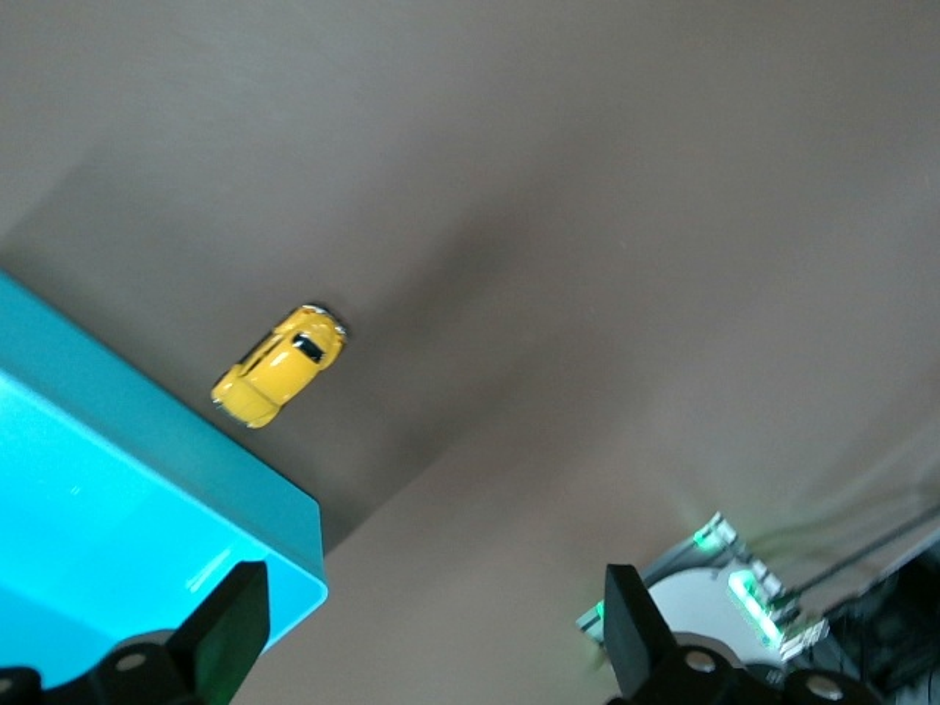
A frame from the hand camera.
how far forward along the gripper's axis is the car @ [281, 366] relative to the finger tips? Approximately 0.248 meters.
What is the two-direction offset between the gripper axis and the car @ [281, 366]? Aligning the claw with the car @ [281, 366] in the end effector's frame takes 0.129 meters left and 0.035 meters up.
